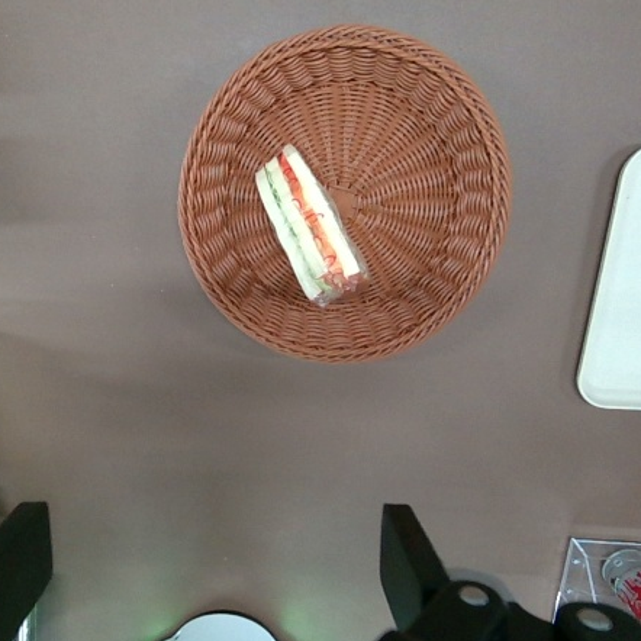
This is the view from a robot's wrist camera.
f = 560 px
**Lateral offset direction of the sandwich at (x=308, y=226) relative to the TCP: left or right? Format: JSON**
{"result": "right"}

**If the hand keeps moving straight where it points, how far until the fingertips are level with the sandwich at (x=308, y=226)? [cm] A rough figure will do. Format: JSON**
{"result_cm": 32}

